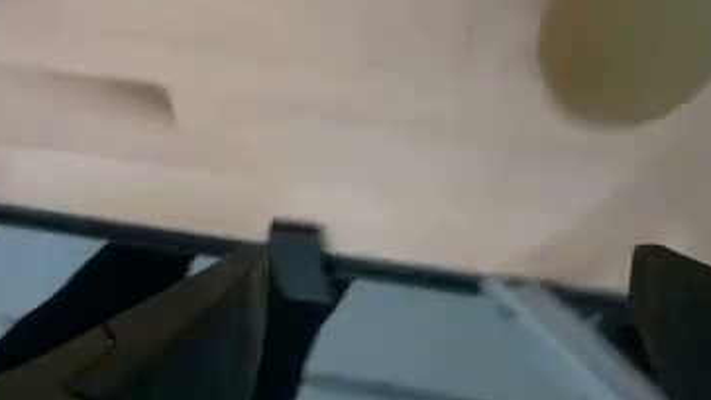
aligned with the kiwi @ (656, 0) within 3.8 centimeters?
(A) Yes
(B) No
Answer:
(B)
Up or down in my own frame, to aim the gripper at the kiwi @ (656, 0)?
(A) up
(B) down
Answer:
(A)
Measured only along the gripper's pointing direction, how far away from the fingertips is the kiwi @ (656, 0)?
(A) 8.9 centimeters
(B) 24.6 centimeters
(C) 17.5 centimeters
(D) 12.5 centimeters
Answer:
(D)
